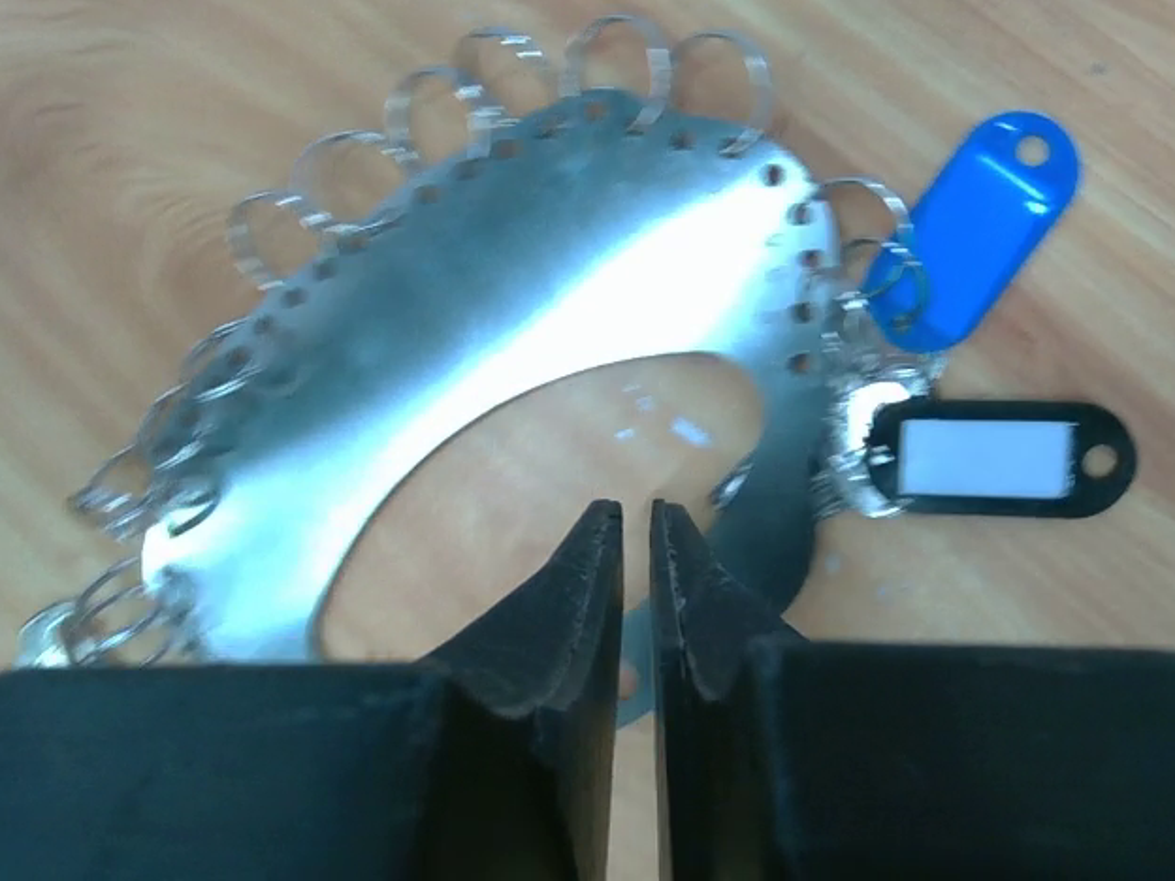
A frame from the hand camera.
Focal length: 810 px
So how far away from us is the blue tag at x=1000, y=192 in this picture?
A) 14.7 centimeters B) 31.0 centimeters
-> A
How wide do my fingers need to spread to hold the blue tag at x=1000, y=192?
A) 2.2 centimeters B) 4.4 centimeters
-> A
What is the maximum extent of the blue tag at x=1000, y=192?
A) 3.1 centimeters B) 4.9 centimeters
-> B
